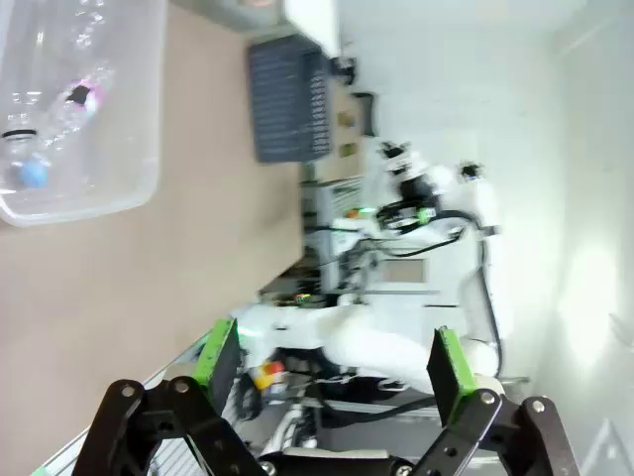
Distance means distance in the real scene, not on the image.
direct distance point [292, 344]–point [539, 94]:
9.2 ft.
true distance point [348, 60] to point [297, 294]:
5.8 ft.
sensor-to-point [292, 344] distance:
3.0 ft.
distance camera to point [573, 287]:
7.6 ft.
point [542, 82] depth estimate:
7.6 ft.
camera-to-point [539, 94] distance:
7.8 ft.
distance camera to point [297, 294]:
7.2 ft.
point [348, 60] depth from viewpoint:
8.2 ft.
